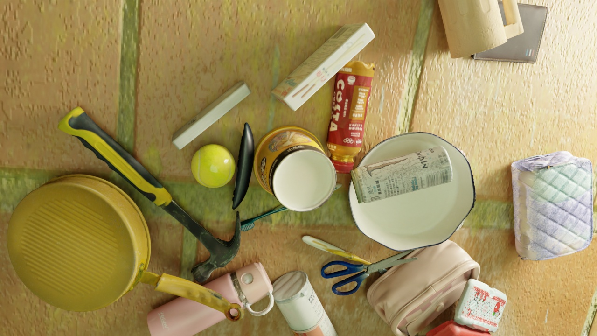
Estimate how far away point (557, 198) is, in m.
0.771
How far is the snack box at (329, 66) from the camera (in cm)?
62.7
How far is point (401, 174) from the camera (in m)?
0.630
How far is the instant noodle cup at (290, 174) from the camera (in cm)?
64.7
